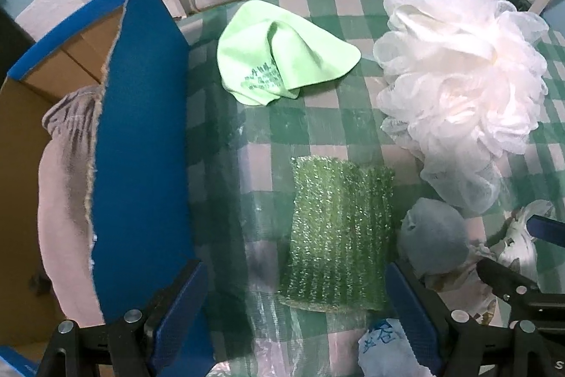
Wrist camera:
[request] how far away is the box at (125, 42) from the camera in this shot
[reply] ~11.7 centimeters
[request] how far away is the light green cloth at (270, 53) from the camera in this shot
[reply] ~18.0 centimeters
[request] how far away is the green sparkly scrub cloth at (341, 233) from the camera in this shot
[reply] ~17.8 centimeters
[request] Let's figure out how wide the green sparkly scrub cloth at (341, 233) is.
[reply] ~7.1 centimeters
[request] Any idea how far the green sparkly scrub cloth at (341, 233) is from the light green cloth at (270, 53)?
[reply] ~14.3 centimeters
